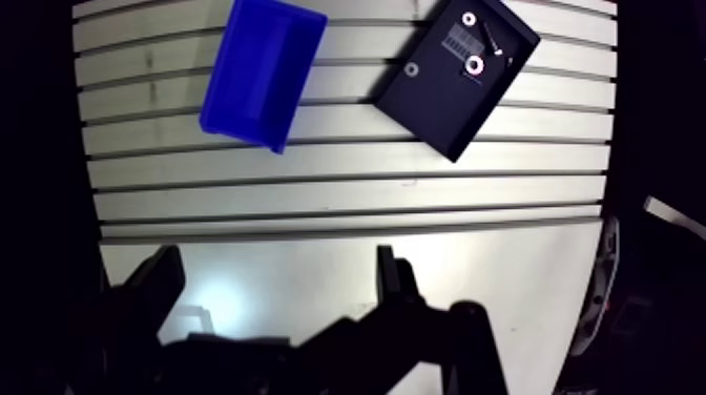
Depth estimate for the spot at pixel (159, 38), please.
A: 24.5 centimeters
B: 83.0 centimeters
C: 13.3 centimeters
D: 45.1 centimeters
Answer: D: 45.1 centimeters
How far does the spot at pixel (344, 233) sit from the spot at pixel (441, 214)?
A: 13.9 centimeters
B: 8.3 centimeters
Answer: A: 13.9 centimeters
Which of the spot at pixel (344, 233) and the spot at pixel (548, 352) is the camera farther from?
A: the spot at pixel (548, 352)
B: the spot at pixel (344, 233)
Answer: A: the spot at pixel (548, 352)
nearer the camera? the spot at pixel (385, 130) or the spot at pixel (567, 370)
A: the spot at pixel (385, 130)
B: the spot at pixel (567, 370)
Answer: A: the spot at pixel (385, 130)
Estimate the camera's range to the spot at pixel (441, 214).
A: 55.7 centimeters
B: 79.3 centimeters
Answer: A: 55.7 centimeters
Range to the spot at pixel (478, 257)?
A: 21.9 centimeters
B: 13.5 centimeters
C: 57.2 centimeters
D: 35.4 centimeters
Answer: C: 57.2 centimeters
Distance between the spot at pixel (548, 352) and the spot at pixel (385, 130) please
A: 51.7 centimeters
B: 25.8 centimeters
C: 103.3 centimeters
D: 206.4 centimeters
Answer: A: 51.7 centimeters
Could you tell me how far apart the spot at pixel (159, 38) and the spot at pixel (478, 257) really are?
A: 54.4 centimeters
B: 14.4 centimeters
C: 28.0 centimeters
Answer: A: 54.4 centimeters
